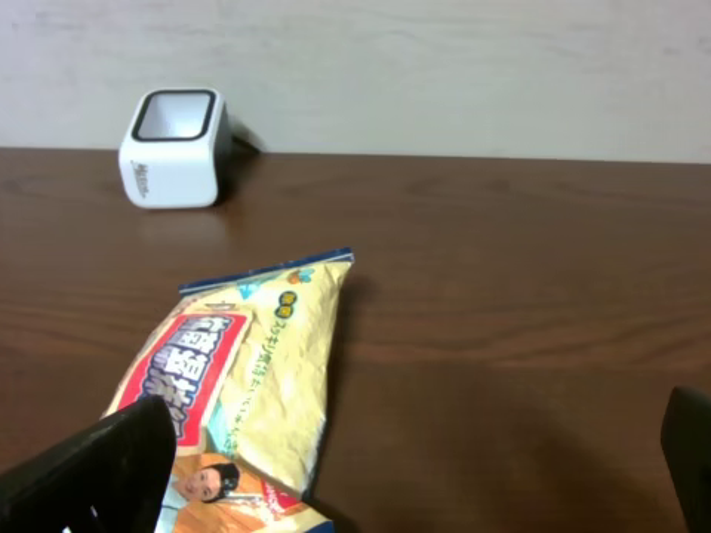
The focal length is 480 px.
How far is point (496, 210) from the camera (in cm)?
47.7
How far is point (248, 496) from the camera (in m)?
0.203
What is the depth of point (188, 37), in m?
0.517
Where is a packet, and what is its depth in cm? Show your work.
Position in the image: (231, 357)
Endpoints: (123, 378), (324, 396)
Size in pixels = sqrt((324 - 123)**2 + (396 - 378)**2) = 202 px
Actual size ~ 9.9 cm
Depth = focal length * actual size / size in pixels = 480 * 9.9 / 202 = 23.5 cm
